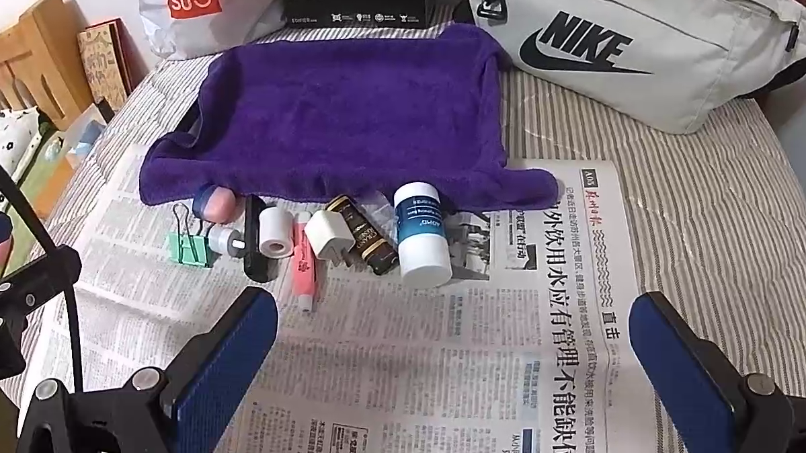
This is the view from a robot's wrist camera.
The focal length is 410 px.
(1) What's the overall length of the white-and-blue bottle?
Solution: 8.2 cm
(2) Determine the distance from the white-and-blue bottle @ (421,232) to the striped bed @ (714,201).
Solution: 28.9 cm
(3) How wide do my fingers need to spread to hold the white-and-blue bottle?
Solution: 3.6 cm
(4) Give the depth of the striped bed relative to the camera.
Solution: 35.2 cm
